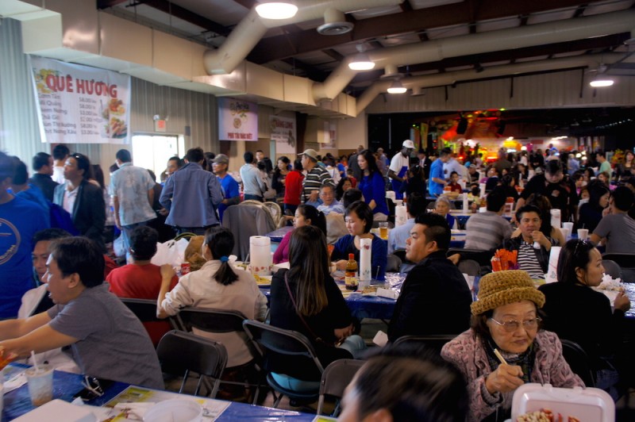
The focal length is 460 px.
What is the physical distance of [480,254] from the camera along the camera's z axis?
13.8ft

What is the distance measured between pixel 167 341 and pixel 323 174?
14.8 ft

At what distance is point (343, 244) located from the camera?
3.95 meters

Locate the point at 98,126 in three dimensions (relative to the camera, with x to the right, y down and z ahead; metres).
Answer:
(-2.85, -1.10, 6.04)

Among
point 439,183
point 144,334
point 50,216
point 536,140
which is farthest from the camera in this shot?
point 536,140

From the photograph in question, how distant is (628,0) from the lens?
818cm

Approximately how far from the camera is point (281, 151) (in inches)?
483

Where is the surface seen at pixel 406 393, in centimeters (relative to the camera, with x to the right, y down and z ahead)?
(17, 36, 91)

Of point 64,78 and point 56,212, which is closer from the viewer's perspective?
point 56,212

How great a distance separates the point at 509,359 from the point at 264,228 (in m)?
3.96

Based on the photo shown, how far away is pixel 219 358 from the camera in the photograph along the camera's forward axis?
6.96ft

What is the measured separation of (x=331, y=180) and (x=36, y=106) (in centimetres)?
368

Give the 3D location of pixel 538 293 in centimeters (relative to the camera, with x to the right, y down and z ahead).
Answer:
(84, 32, 177)

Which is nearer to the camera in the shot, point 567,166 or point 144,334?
point 144,334

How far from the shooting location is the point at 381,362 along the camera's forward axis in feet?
3.20

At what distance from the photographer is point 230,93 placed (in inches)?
337

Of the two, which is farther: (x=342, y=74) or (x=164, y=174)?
(x=342, y=74)

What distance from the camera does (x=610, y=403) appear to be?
139 cm

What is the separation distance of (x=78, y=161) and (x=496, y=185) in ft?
20.6

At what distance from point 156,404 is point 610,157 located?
16.2 metres

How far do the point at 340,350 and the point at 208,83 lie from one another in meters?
5.95

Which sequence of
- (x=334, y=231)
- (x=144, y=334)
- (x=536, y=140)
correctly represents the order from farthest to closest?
1. (x=536, y=140)
2. (x=334, y=231)
3. (x=144, y=334)

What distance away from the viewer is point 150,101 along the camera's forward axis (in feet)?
24.3
